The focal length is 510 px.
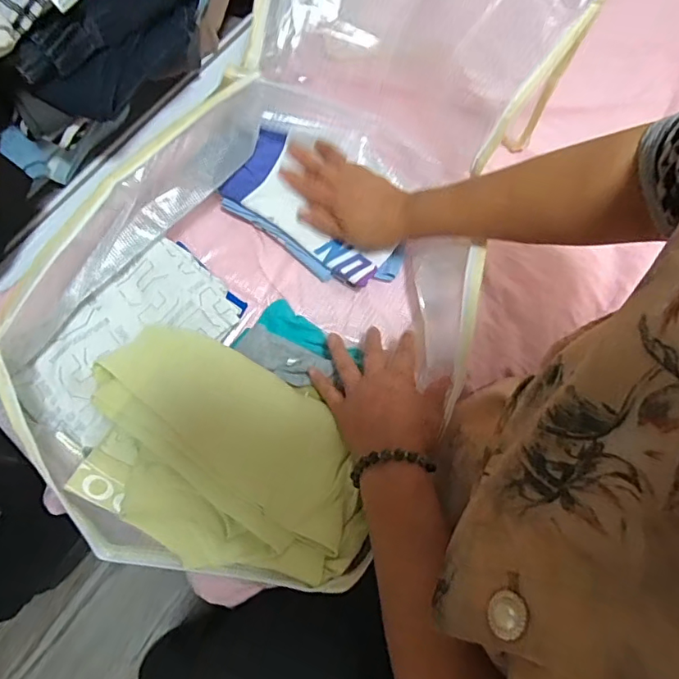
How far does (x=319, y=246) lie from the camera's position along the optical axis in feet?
1.845

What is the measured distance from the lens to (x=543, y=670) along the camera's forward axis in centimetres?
22.0

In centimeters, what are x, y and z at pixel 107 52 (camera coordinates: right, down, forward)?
(-23.7, -29.4, 50.5)

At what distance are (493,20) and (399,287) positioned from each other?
0.269 meters

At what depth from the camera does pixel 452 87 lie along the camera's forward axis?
2.086ft

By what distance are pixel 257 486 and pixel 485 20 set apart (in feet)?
1.520

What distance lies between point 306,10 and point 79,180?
1.080 feet

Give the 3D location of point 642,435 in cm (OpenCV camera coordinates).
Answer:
(11.5, 3.7, 20.5)

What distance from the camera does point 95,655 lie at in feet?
3.014

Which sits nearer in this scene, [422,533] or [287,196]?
[422,533]

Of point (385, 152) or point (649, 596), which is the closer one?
point (649, 596)

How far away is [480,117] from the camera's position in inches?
25.22

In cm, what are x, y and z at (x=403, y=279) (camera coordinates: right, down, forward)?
(7.0, -6.9, 58.5)

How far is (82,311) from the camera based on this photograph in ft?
1.619

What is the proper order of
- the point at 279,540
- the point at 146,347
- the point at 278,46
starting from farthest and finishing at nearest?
1. the point at 278,46
2. the point at 146,347
3. the point at 279,540

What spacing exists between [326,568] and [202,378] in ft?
0.622

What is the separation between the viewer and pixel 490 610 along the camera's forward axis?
0.248 m

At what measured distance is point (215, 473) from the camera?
0.411 meters

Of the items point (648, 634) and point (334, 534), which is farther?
point (334, 534)

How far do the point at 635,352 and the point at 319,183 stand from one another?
416 millimetres

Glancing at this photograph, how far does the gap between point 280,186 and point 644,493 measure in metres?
0.466

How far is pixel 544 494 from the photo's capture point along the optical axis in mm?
232

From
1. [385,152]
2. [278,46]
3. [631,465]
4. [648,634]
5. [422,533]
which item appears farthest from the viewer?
[385,152]
